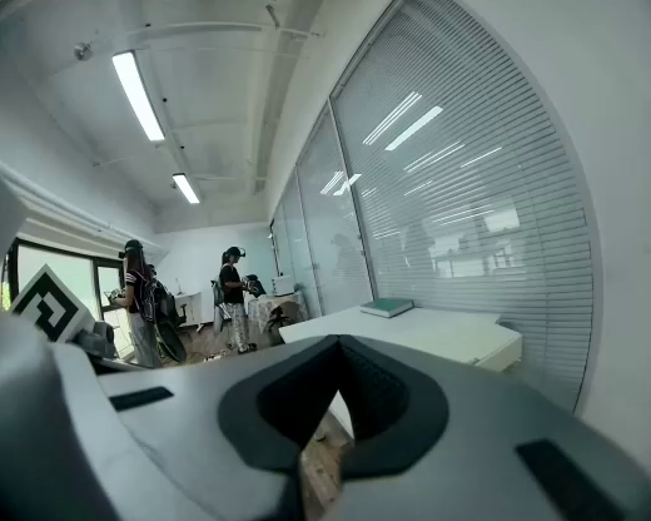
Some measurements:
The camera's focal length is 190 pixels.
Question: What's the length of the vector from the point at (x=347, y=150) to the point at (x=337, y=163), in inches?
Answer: Around 6.0 in

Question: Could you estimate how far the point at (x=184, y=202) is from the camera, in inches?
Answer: Around 163.2 in

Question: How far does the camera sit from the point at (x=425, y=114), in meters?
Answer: Around 0.589 m

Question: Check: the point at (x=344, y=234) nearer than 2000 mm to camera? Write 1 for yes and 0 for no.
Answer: 1

